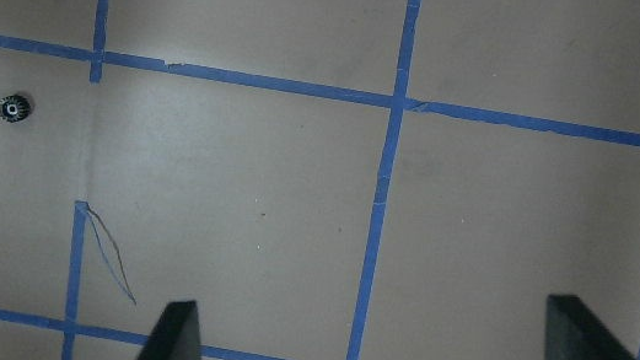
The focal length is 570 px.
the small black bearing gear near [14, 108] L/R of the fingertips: left
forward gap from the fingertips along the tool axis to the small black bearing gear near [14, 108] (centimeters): 31.1
